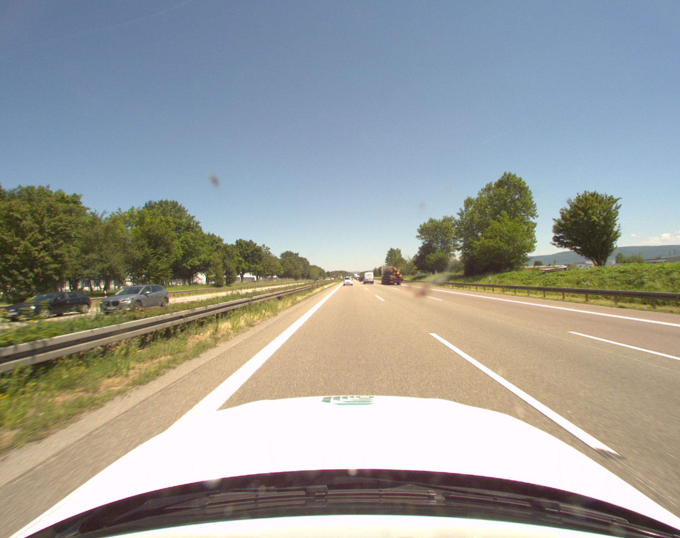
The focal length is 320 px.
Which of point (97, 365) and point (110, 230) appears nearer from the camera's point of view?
point (97, 365)

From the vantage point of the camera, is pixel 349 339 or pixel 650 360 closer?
pixel 650 360

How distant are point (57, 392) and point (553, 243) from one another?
37.1m

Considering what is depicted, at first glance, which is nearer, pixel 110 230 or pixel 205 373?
pixel 205 373

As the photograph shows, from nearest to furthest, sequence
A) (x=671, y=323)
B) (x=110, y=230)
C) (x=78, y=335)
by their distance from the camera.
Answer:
(x=78, y=335) → (x=671, y=323) → (x=110, y=230)

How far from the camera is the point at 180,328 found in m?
7.83

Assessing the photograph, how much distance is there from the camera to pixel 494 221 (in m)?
43.7

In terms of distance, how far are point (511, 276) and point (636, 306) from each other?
19762 millimetres

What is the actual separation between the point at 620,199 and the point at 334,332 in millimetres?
31997

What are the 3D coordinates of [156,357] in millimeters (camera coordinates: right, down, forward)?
(-3509, 1668, 6147)

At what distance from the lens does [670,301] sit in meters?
15.1

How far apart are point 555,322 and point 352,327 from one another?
21.5ft

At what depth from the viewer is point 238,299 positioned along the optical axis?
470 inches

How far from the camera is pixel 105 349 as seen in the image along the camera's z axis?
5498 mm

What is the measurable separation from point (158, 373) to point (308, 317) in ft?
23.5

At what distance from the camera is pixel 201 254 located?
75.8 metres

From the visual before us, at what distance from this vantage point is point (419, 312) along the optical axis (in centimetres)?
1349

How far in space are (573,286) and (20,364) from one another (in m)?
28.0

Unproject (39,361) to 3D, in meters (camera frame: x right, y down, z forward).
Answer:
(-3.99, 1.21, 4.28)

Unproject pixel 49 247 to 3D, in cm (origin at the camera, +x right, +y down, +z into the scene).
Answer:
(-2435, -172, 2720)

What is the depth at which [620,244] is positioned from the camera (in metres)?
28.9

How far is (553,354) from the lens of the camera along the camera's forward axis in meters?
6.13

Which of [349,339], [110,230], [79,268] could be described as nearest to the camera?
[349,339]
